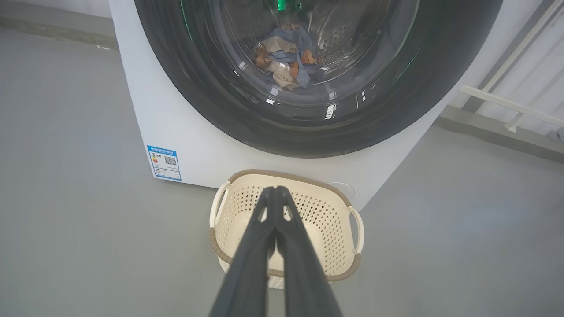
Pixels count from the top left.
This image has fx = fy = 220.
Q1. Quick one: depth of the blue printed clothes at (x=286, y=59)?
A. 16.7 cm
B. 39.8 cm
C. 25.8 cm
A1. B

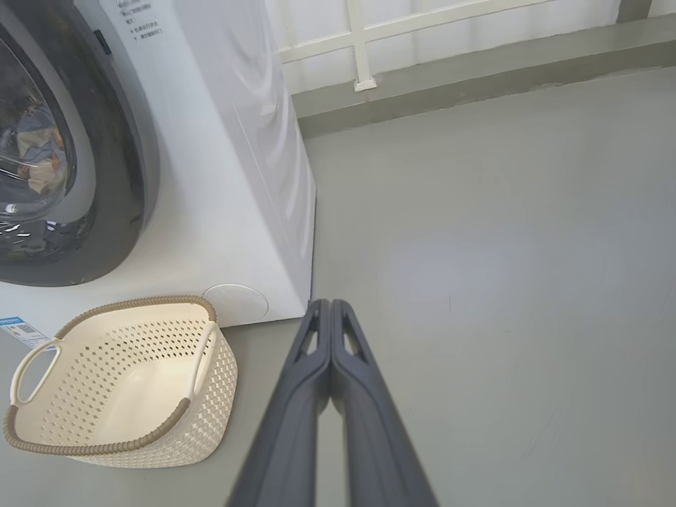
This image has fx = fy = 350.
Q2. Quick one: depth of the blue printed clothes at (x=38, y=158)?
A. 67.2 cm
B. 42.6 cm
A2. B

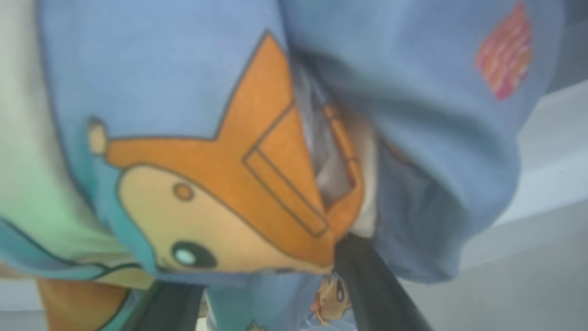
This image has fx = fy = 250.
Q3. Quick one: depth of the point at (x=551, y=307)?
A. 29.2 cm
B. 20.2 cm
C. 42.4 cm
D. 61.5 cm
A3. C

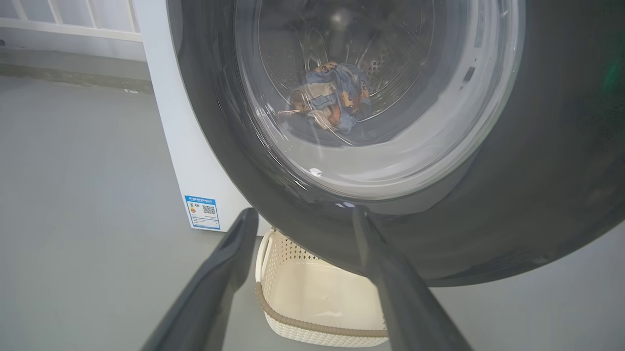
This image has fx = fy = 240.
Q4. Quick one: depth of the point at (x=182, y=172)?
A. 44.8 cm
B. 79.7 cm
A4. A

